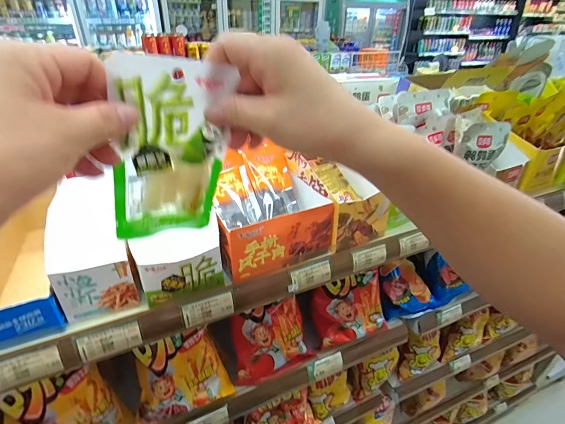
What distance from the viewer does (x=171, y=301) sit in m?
0.35

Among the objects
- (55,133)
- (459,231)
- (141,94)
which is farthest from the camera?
(459,231)

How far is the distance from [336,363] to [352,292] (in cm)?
12.9

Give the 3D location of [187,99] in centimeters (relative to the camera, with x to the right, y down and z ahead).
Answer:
(-6.6, -7.9, 21.6)

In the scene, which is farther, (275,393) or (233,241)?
(275,393)

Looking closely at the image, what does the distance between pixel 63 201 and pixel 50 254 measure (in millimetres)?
62

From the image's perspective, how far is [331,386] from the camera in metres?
0.66

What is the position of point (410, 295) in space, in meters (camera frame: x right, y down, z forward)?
(0.249, 0.163, 0.629)

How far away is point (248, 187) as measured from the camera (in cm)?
43.5

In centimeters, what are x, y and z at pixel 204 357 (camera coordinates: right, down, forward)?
(-11.3, 20.8, 45.0)

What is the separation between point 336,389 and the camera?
0.67 meters

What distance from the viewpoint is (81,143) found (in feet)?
0.53

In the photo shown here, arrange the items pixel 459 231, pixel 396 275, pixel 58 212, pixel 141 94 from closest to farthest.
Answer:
pixel 141 94 → pixel 459 231 → pixel 58 212 → pixel 396 275

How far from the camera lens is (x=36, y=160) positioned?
0.14 meters

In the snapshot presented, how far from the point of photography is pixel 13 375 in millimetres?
295

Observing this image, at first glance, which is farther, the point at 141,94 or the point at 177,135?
the point at 177,135

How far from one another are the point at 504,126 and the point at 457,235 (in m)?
0.35

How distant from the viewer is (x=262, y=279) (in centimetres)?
39.4

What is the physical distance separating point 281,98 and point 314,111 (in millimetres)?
22

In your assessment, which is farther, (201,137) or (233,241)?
(233,241)

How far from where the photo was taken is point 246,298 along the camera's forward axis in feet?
1.27

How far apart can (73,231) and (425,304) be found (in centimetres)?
61.8

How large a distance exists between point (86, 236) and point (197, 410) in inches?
12.23
